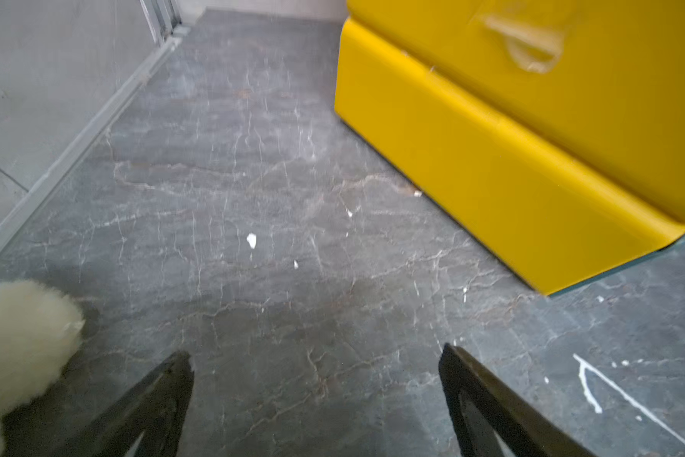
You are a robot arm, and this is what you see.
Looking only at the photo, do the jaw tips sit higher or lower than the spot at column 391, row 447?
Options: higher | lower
higher
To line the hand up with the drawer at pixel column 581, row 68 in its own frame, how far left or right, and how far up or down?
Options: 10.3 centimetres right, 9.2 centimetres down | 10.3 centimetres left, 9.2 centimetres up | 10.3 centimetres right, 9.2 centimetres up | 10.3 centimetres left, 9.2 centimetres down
10.3 centimetres right, 9.2 centimetres up
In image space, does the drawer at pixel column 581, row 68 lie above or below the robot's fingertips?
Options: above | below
above
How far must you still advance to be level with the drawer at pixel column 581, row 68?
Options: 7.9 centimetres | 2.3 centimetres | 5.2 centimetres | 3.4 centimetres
5.2 centimetres
